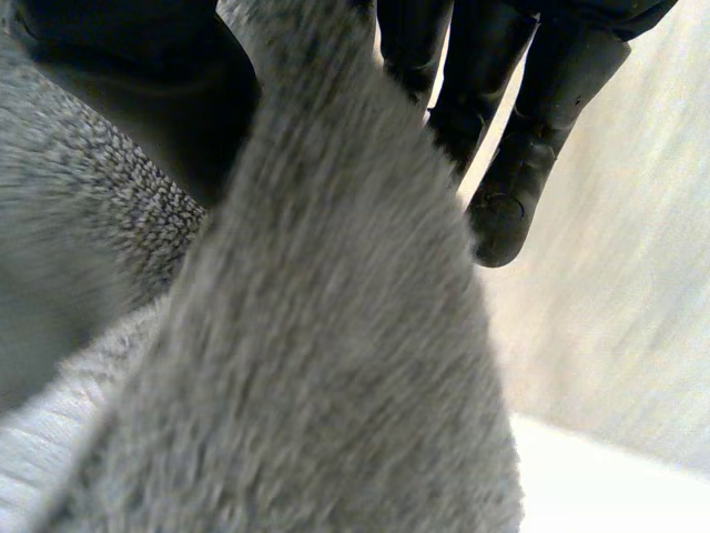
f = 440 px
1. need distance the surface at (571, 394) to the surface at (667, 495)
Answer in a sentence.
Going straight from the surface at (571, 394) to the surface at (667, 495) covers 13.1cm.
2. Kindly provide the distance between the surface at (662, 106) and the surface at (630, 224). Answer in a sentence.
From the surface at (662, 106) to the surface at (630, 224) it is 13.4cm.
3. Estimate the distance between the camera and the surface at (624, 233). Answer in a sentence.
The distance from the camera to the surface at (624, 233) is 50.0cm.
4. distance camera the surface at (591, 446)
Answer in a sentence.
The distance from the camera to the surface at (591, 446) comes out to 51.4cm.
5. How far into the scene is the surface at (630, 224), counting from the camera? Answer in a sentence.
In this image, the depth of the surface at (630, 224) is roughly 49.6cm.
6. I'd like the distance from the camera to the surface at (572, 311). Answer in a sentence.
The surface at (572, 311) has a depth from the camera of 53.0cm.
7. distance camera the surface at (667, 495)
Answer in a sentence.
Looking through the camera, the surface at (667, 495) is about 46.7cm away.
